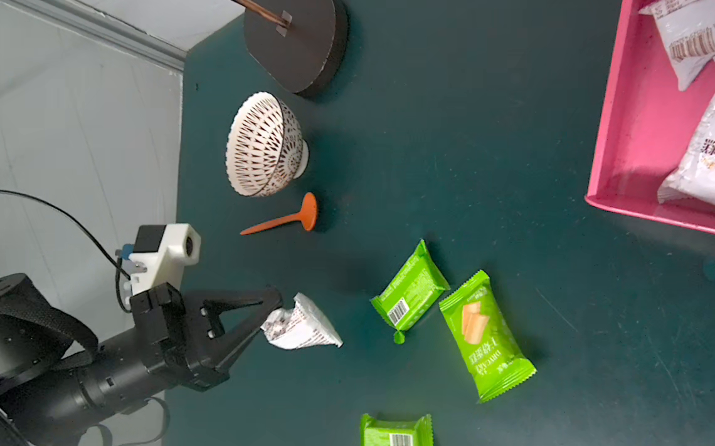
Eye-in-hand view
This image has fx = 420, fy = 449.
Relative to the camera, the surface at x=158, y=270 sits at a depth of 36 cm.
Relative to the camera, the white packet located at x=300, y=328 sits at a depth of 38 cm.
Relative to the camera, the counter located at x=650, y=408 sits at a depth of 24 cm.
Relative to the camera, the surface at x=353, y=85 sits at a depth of 50 cm.
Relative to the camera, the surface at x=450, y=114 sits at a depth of 40 cm.
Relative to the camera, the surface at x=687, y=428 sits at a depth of 23 cm.
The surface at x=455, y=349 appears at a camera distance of 35 cm.
